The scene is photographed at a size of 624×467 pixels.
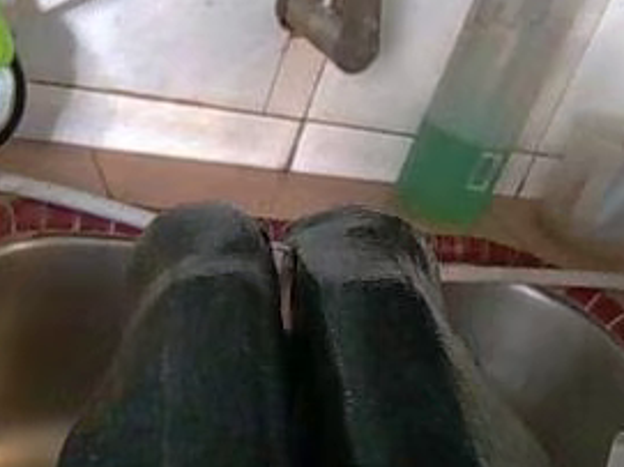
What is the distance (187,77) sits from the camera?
538 millimetres

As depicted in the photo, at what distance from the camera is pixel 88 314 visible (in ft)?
1.531

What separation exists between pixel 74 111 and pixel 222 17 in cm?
10.2

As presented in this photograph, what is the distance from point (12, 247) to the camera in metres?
0.427

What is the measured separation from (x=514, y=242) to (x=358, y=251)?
562mm

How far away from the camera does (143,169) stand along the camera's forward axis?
20.95 inches

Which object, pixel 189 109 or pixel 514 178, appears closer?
pixel 189 109

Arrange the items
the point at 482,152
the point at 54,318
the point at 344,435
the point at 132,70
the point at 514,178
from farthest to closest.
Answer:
1. the point at 514,178
2. the point at 482,152
3. the point at 132,70
4. the point at 54,318
5. the point at 344,435

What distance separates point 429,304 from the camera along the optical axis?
0.251 ft

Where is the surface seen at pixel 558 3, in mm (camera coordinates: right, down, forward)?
(144, -137, 559)

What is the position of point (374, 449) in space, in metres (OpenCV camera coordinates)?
(0.004, 0.014, 0.062)

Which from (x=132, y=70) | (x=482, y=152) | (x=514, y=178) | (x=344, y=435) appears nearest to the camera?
(x=344, y=435)

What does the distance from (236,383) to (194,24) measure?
0.479m

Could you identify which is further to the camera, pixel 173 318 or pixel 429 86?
pixel 429 86

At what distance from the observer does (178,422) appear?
63mm

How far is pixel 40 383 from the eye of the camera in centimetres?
46.3

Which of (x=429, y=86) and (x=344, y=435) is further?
(x=429, y=86)

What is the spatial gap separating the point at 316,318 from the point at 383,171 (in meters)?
0.566

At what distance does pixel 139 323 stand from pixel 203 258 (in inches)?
0.43

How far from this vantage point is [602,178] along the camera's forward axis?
634 mm

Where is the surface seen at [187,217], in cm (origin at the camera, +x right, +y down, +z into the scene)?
(-1.4, -0.2, 9.9)

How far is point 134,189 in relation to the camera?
0.508 meters

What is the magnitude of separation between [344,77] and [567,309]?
0.202m
